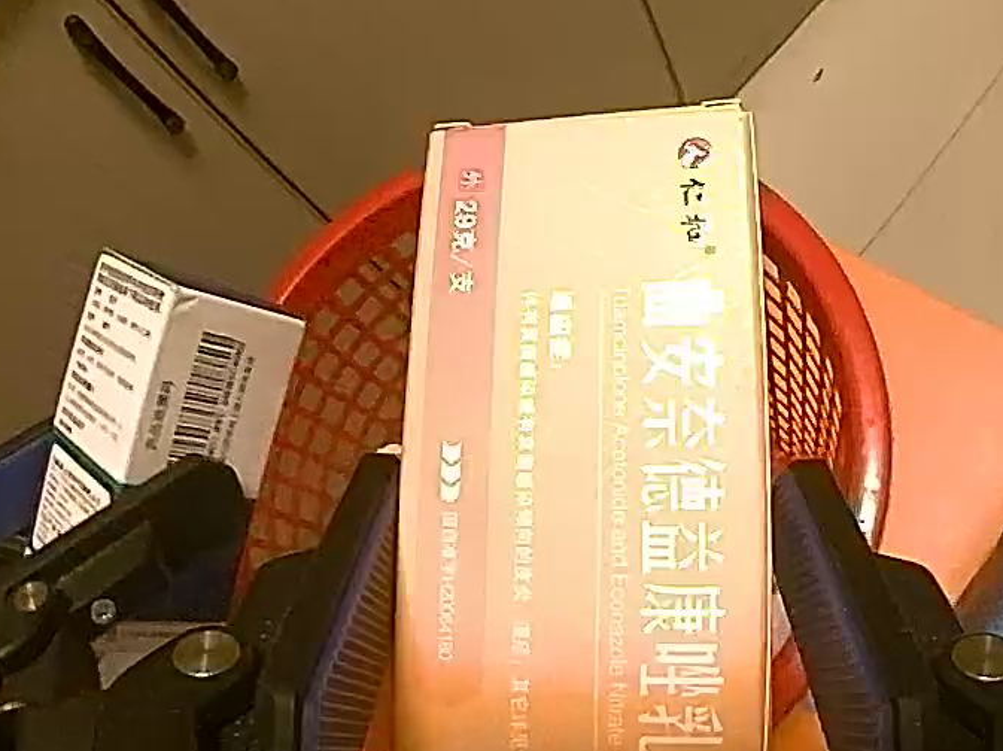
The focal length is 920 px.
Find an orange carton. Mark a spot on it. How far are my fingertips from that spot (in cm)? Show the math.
Where the fingertips would meet: at (594, 491), depth ≈ 12.9 cm
Orange carton: at (590, 510), depth ≈ 10.4 cm
Forward = object depth - fingertip depth = 10.4 - 12.9 = -2.5 cm
Right of the fingertips ≈ -0.1 cm
Down from the fingertips ≈ -0.5 cm
Straight-line distance = √(forward² + right² + down²) = √((-2.5)² + (-0.1)² + (-0.5)²) = 2.6 cm
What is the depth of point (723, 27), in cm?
108.3
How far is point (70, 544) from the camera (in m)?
0.134
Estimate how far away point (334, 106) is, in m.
0.737
